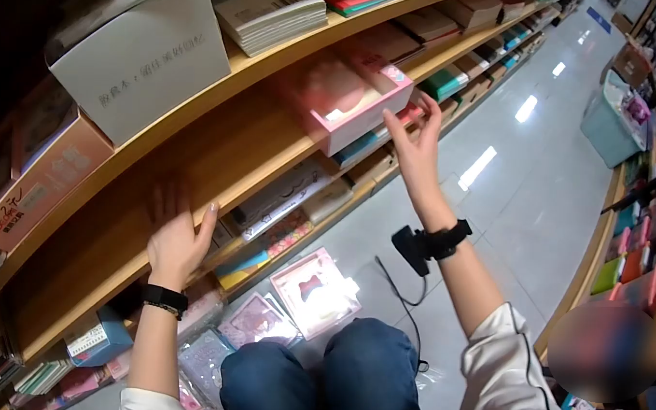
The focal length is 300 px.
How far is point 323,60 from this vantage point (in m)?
0.426

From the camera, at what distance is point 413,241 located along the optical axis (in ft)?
1.250

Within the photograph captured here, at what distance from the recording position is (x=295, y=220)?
0.764 m

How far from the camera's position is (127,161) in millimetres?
208

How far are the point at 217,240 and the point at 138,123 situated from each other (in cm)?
35.8

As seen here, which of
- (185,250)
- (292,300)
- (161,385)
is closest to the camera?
(161,385)

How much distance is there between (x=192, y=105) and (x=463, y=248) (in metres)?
0.327

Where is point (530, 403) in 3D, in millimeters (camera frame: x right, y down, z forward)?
(186, 177, 172)

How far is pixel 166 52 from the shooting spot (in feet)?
0.540

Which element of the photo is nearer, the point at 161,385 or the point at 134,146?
the point at 134,146

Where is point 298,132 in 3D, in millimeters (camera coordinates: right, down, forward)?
(-44, -109, 434)

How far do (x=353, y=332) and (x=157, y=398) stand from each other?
1.026ft

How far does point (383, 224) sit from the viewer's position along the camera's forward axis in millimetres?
942

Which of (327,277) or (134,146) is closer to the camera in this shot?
(134,146)

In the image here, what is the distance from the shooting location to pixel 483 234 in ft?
3.026

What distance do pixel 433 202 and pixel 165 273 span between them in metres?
0.340

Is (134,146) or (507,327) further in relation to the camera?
(507,327)

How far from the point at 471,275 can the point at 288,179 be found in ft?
1.281

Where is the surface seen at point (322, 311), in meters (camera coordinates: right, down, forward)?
(-0.012, 0.274, 0.733)

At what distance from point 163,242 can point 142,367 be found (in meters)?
0.164

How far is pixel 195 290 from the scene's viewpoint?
68.2cm

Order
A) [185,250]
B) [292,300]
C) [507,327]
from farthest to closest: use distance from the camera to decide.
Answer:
[292,300] → [185,250] → [507,327]

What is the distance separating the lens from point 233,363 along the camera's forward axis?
48.8 centimetres
